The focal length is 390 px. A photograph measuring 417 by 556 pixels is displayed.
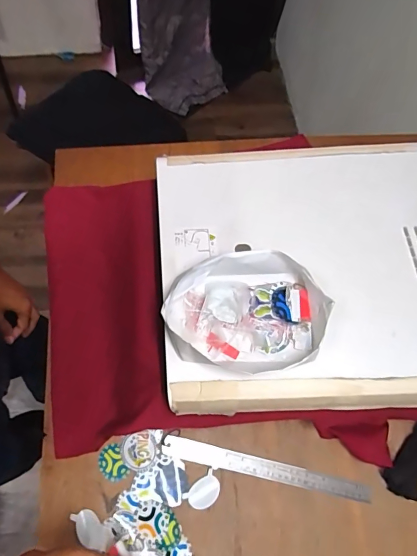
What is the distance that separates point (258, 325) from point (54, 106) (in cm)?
114.1

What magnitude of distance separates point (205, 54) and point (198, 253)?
181.8 cm

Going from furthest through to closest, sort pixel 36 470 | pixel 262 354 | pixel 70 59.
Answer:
pixel 70 59
pixel 36 470
pixel 262 354

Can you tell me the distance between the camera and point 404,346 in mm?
575

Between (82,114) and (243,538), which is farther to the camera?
(82,114)

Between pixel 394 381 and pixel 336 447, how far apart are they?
19.1cm

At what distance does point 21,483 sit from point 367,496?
44.14 inches

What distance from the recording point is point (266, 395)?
1.717 feet

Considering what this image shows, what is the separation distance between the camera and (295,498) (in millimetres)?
628

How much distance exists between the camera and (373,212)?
0.66 m

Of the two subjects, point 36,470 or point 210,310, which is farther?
point 36,470

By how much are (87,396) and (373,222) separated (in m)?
0.54

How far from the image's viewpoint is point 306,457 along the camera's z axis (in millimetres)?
658

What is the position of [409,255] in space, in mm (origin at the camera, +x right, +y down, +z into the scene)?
(281, -31, 630)

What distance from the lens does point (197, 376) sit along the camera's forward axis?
519 mm

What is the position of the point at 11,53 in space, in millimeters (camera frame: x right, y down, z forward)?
(-1022, -1153, 1910)

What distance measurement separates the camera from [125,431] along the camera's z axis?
1.898 ft

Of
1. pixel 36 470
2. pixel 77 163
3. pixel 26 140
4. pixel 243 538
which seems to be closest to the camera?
pixel 243 538

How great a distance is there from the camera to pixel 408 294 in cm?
60.7

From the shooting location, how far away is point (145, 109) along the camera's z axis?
1.26 metres

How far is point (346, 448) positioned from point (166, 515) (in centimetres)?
30.7

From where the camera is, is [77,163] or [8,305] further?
[77,163]

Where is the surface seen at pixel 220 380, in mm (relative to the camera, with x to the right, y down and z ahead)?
(11, 135, 521)
